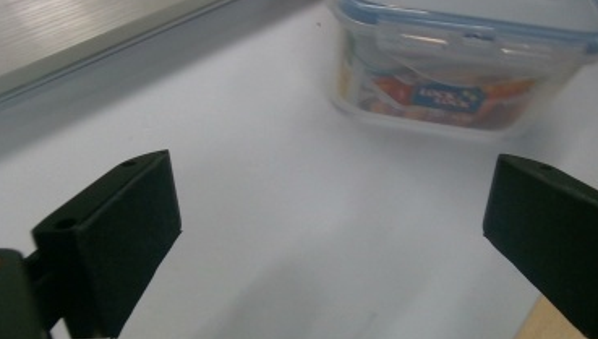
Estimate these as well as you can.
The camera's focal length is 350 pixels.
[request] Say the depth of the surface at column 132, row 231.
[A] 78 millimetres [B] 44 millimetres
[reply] A
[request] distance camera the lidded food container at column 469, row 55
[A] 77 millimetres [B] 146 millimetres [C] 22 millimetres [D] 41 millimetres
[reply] B
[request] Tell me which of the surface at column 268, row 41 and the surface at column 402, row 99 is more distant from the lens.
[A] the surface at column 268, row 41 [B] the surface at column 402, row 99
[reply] A
